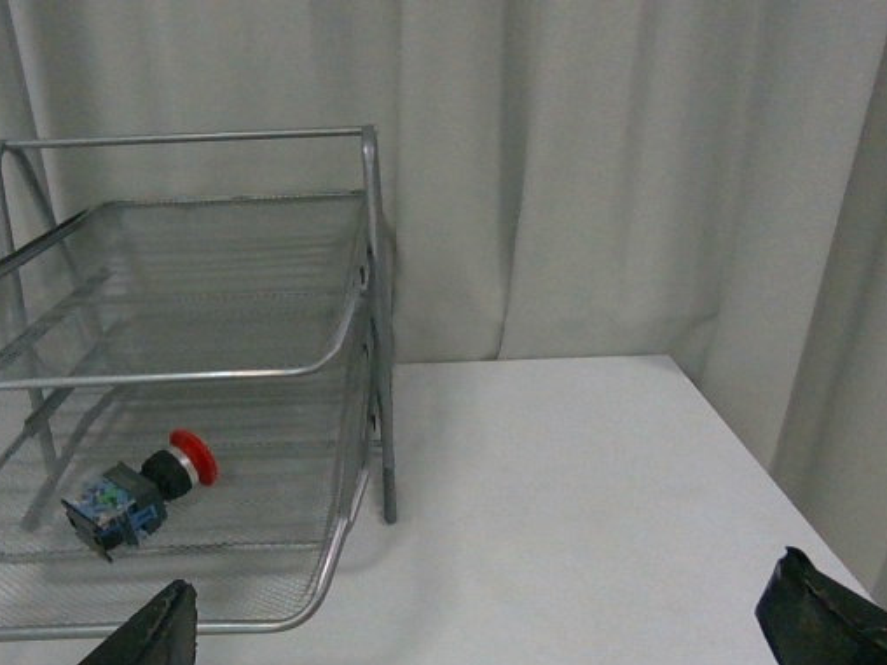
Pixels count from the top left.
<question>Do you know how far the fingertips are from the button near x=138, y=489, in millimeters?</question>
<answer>Close to 308mm.</answer>
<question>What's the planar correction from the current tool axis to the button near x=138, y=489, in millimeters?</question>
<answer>Shift 147mm to the left and 145mm down.</answer>
